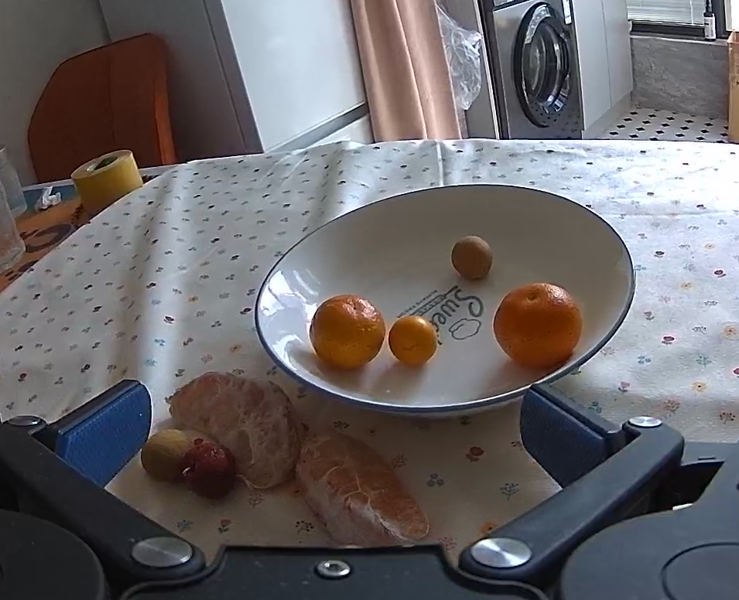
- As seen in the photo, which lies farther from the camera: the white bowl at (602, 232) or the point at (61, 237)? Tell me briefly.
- My answer is the point at (61, 237).
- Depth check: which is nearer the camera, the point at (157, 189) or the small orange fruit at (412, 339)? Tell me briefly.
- Going with the small orange fruit at (412, 339).
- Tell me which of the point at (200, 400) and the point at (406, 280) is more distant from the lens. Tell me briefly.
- It's the point at (406, 280).
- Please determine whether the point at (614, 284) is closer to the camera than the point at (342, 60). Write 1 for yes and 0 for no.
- 1
